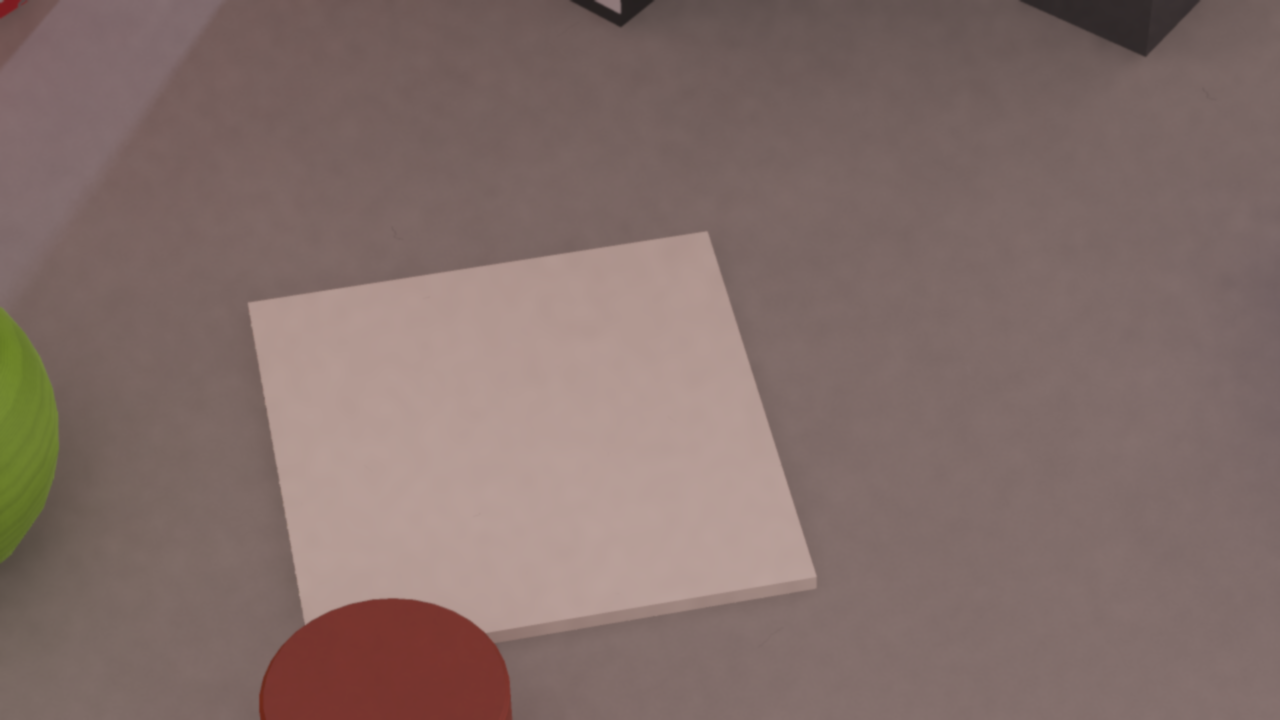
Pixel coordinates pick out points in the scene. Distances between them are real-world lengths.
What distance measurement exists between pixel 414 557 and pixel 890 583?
0.329 feet

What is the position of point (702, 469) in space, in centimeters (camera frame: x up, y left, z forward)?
(-2.4, -1.3, 73.7)

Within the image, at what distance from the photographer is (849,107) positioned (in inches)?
32.39

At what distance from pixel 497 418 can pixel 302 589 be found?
2.45 inches

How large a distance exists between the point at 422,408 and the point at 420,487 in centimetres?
2.3

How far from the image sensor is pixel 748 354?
0.77 m

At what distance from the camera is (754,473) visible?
2.416 ft

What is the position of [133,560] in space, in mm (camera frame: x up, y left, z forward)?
(-43, 108, 727)

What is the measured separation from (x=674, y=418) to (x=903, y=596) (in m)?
0.07

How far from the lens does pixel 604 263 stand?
0.78 meters

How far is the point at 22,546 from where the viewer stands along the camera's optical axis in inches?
28.77

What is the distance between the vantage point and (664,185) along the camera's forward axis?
0.81 metres

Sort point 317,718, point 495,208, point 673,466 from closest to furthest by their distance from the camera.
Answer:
point 317,718 < point 673,466 < point 495,208

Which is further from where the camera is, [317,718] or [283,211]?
[283,211]

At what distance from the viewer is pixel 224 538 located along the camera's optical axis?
0.73 metres

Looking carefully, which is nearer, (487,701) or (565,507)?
(487,701)

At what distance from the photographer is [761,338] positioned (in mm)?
770

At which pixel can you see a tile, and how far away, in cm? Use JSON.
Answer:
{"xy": [529, 442], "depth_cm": 74.4}
